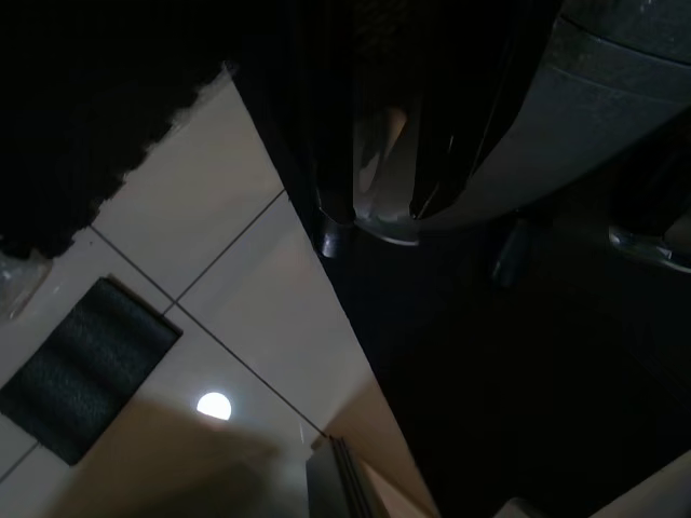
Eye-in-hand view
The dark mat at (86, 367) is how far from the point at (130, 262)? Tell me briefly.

Around 15.4 cm, point to point.

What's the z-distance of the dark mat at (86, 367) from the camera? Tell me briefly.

58.9 cm from the camera.

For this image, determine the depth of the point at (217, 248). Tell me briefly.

Roughly 62.0 cm.

